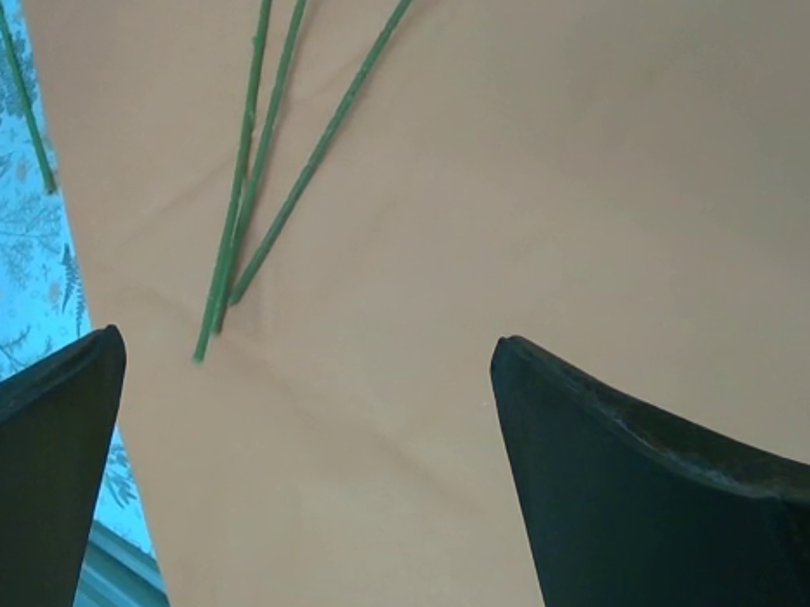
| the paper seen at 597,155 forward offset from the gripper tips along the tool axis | 0.13 meters. |
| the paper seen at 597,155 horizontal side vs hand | Right. |
